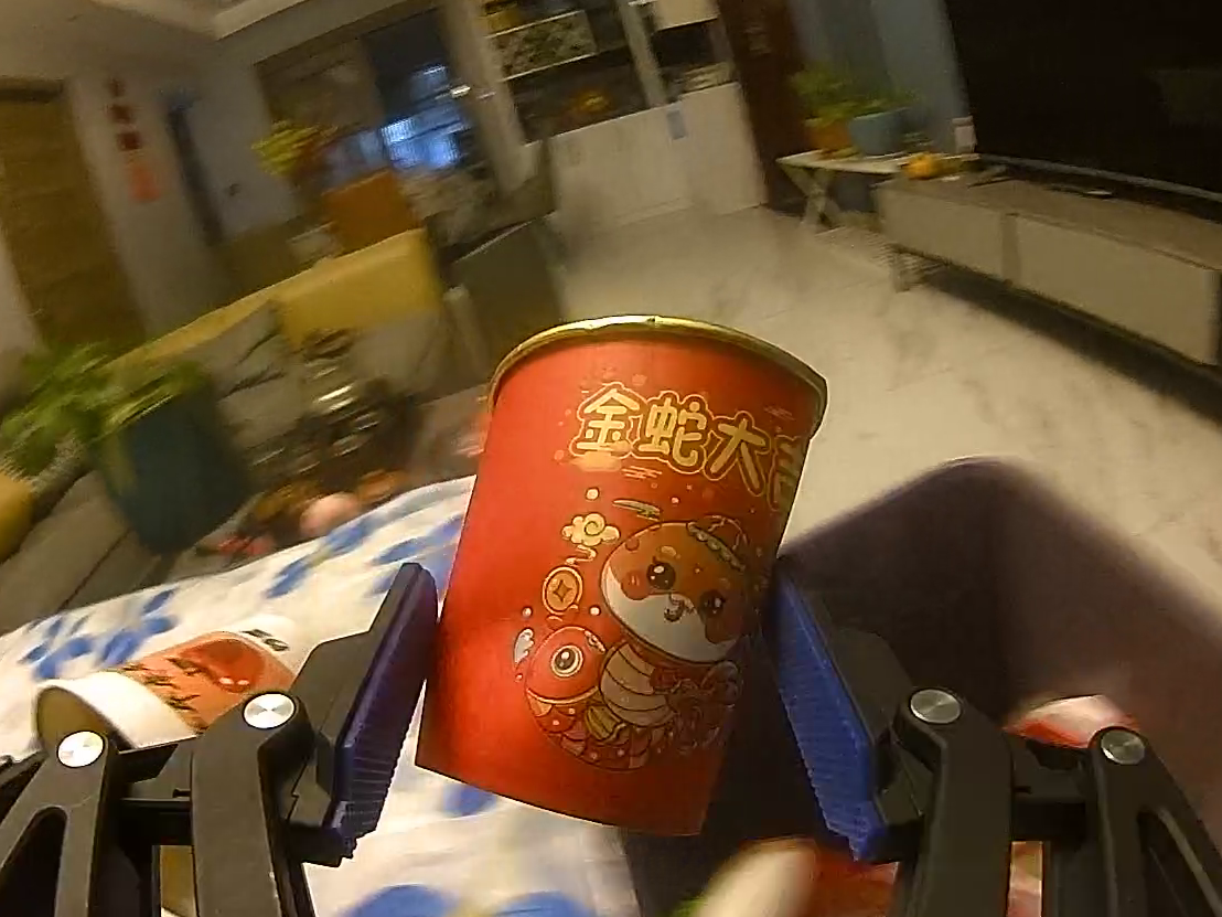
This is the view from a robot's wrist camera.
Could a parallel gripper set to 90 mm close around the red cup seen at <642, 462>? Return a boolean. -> true
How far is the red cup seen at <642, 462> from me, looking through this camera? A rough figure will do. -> 100 mm
